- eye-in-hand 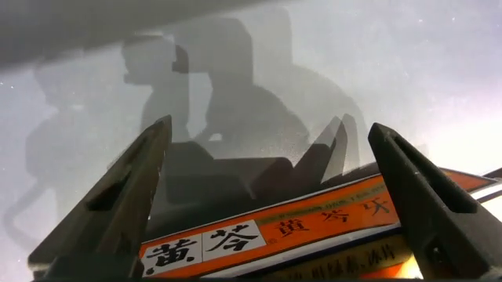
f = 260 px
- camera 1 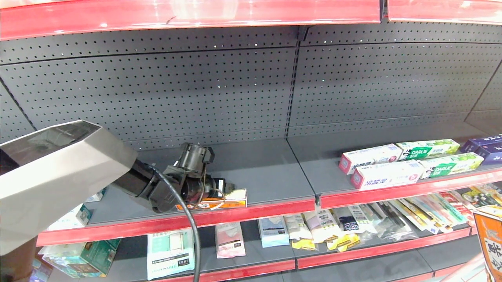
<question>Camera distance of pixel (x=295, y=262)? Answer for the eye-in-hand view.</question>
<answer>about 0.107 m</answer>
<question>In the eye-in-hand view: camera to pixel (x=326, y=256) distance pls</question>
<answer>about 0.109 m</answer>
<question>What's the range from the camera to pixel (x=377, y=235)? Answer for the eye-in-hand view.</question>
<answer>about 0.108 m</answer>
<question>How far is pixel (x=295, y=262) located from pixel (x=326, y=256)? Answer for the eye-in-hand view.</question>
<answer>about 0.013 m</answer>
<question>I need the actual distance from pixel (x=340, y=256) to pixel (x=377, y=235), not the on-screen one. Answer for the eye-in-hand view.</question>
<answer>about 0.018 m</answer>
